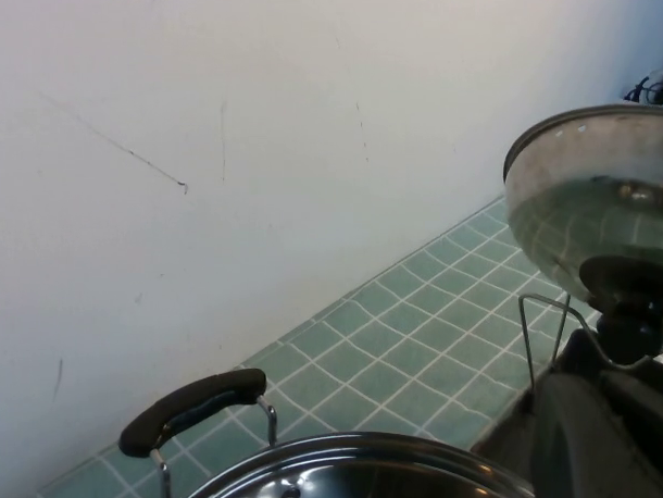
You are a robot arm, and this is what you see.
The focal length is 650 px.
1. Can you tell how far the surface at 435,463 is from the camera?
approx. 14.3in
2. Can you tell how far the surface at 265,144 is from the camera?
approx. 19.2in
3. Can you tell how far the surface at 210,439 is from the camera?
approx. 20.8in
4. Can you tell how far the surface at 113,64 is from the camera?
approx. 14.6in
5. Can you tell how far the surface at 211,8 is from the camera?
approx. 15.8in
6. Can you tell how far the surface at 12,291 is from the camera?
approx. 15.1in
